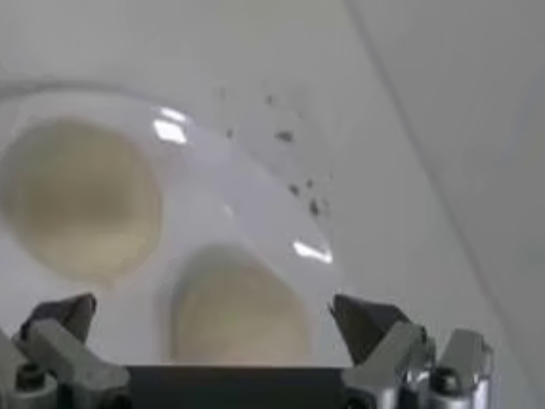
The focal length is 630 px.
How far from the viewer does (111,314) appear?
12.40 inches

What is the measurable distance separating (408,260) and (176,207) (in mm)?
192

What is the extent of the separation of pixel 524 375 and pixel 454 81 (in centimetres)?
24.6

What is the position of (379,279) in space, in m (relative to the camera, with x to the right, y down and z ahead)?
(0.069, 0.050, 0.438)

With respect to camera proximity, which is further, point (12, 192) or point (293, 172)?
point (293, 172)

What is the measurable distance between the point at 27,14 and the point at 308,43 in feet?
0.675

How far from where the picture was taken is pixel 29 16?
0.328 metres

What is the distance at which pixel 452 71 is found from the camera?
0.557m

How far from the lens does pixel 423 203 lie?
50.2 cm

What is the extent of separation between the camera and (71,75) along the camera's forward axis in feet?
1.084

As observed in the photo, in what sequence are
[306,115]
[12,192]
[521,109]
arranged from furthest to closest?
[521,109] > [306,115] > [12,192]

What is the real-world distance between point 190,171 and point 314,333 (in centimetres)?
12.2

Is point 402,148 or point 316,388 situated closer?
point 316,388

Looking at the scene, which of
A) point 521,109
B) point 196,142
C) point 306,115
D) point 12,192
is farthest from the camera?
point 521,109

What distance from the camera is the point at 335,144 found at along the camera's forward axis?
0.447 meters

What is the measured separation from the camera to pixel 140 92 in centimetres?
35.6

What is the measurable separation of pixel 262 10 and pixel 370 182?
5.64 inches

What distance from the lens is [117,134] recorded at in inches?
13.16

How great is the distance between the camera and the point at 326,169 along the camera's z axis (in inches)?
17.10

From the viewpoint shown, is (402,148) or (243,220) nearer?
(243,220)

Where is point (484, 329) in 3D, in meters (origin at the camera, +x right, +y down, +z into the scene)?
(0.159, 0.094, 0.512)

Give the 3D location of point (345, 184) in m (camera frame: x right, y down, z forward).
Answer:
(0.048, -0.014, 0.443)

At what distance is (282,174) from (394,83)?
18.3 centimetres
